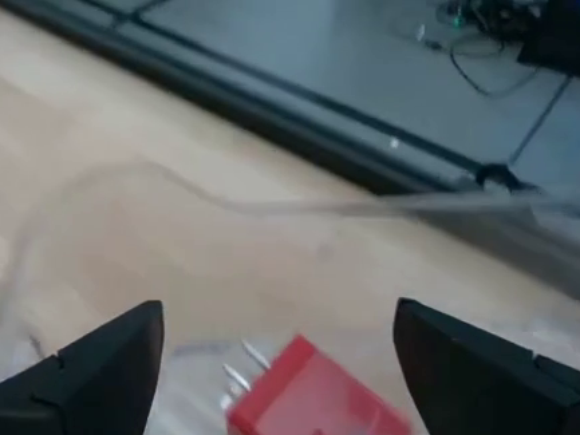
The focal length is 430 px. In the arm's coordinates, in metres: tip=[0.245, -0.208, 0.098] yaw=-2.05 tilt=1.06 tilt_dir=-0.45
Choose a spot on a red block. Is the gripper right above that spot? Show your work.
Red block: pixel (316, 408)
Spot straight below the gripper: (270, 408)
Error right in the picture ~ 0.018 m
Error up in the picture ~ 0.000 m
Picture right, in the arm's axes = (cos(yaw), sin(yaw)) = (cos(-2.05), sin(-2.05)) = (-0.461, -0.887)
Picture up, in the arm's axes = (-sin(yaw), cos(yaw)) = (0.887, -0.461)
Move = error right * picture right + error up * picture up = 0.018 * (-0.461, -0.887) + 0.000 * (0.887, -0.461) = (-0.008, -0.016) m
Target = tip + move = (0.245, -0.208) + (-0.008, -0.016) = (0.237, -0.224) m
Length of the move = sqrt((-0.008)**2 + (-0.016)**2) = 0.018 m
Lined up (within 0.02 m)? 0.018 < 0.02, so yes
